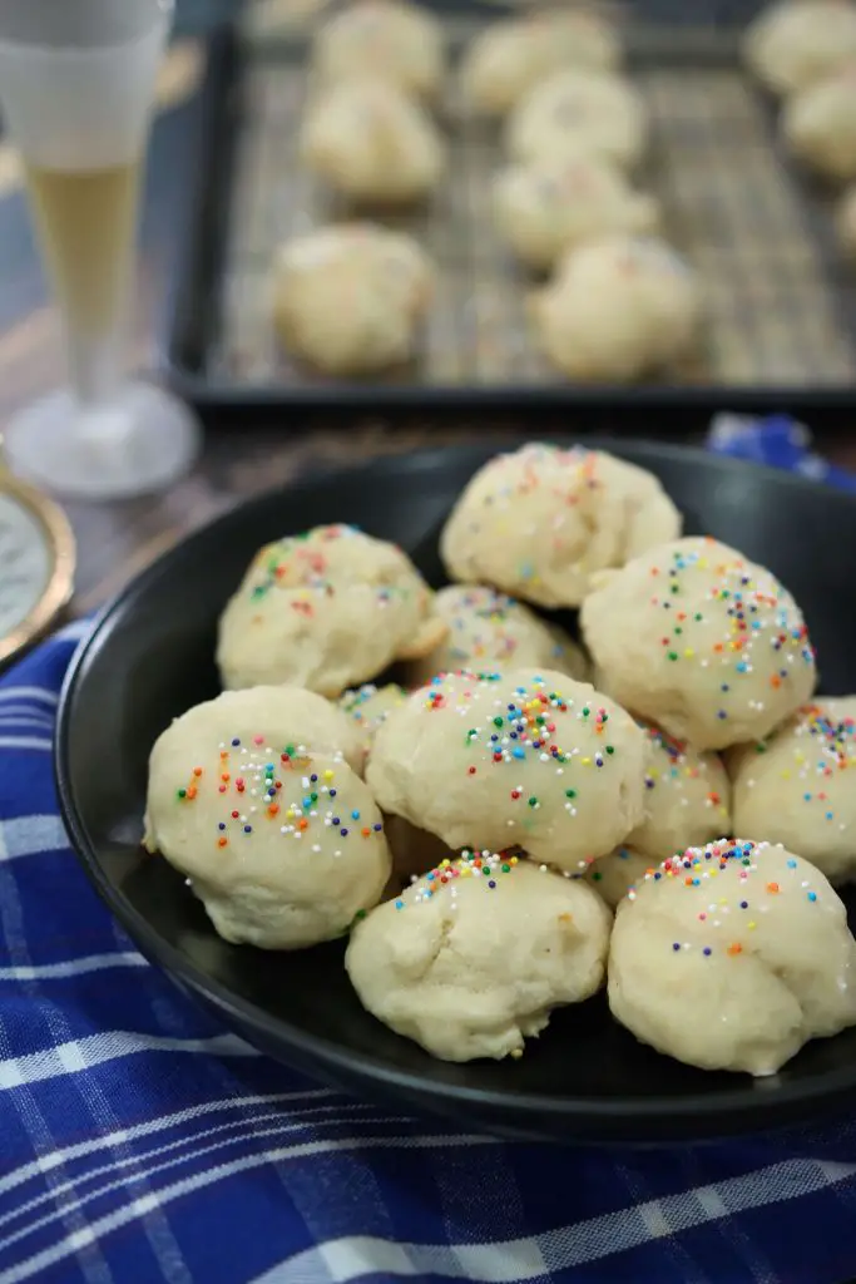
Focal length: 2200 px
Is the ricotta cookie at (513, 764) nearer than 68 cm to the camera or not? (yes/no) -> Yes
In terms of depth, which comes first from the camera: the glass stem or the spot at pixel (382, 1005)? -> spot at pixel (382, 1005)
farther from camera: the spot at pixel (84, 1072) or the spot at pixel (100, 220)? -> spot at pixel (100, 220)
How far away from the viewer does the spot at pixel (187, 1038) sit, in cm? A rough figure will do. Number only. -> 44
